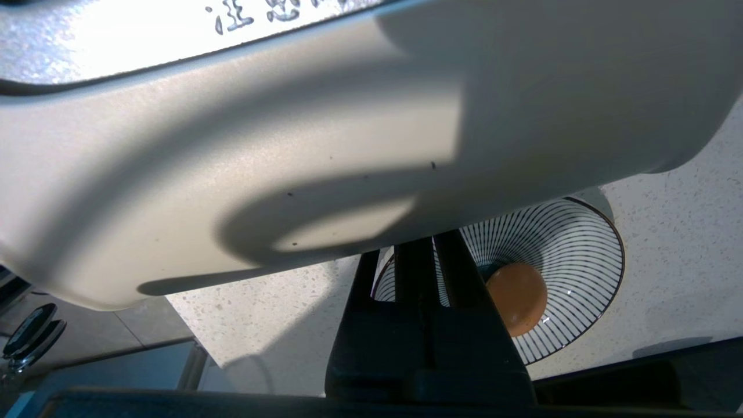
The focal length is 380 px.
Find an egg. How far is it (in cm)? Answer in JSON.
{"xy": [516, 298], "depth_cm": 25.5}
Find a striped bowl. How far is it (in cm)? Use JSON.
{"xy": [585, 249], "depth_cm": 26.6}
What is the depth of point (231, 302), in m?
0.289
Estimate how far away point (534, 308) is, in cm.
25.4
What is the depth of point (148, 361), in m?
1.425
